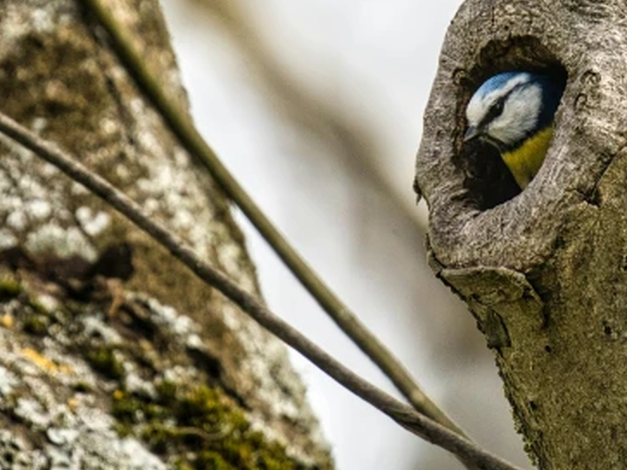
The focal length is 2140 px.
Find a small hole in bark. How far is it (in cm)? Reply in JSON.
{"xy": [498, 123], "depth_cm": 74.5}
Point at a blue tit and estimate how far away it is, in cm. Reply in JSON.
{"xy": [517, 118], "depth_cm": 75.1}
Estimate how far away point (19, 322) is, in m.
0.789
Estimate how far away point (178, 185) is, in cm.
87.3
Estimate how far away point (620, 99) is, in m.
0.620
